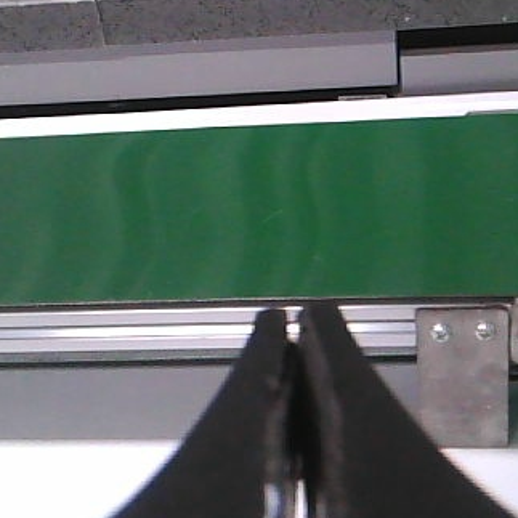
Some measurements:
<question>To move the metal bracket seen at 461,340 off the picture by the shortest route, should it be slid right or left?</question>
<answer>right</answer>
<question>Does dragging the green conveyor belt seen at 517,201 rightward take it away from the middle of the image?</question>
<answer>yes</answer>
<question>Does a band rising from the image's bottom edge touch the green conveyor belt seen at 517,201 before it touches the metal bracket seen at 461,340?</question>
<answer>no</answer>
